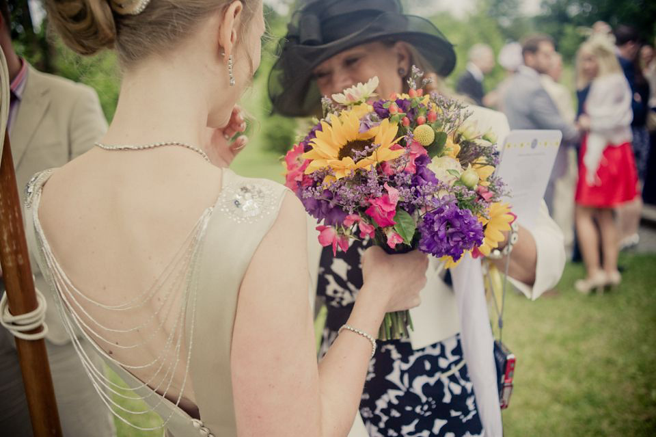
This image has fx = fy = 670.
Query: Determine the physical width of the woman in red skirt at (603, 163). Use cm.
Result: 35.4 cm
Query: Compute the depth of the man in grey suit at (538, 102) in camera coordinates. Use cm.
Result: 418.2 cm
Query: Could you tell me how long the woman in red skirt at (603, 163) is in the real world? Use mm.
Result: 1613 mm
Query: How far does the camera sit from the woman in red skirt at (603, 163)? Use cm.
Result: 430.2 cm
